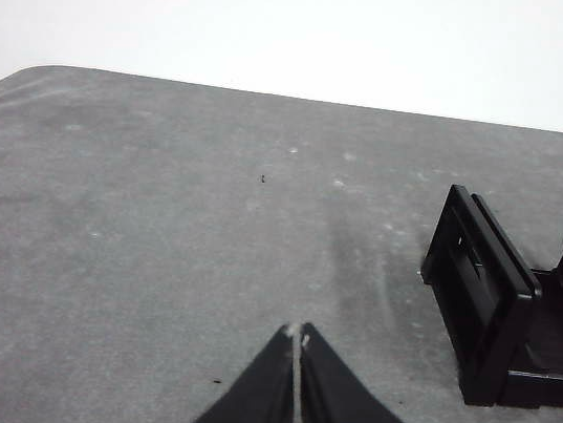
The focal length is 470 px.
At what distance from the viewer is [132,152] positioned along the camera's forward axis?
0.49 meters

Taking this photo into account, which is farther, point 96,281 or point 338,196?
point 338,196

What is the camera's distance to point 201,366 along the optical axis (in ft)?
0.87

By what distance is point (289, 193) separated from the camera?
450 mm

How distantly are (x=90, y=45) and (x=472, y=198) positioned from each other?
0.59 m

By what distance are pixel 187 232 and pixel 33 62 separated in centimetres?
49.3

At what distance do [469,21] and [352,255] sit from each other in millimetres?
437

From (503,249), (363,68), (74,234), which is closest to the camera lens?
(503,249)

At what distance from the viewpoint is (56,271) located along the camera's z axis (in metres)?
0.32

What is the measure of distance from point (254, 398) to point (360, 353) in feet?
0.70

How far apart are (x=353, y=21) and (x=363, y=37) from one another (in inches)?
0.96

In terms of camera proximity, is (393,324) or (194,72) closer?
(393,324)

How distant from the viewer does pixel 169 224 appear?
1.257 ft

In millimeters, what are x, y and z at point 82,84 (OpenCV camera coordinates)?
(-265, -169, 653)

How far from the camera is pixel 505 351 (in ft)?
0.79

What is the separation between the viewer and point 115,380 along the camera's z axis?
251 millimetres

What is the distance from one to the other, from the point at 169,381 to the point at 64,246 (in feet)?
0.48

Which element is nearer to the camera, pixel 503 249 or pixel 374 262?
pixel 503 249

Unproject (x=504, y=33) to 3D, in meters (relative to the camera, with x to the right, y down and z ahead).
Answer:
(0.301, -0.240, 0.643)

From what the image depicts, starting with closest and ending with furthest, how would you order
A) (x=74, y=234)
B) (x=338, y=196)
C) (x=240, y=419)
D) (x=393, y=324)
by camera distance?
1. (x=240, y=419)
2. (x=393, y=324)
3. (x=74, y=234)
4. (x=338, y=196)

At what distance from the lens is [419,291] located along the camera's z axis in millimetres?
343

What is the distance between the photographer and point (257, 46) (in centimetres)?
67.4

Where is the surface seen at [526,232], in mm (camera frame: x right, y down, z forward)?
(229, 20, 439)
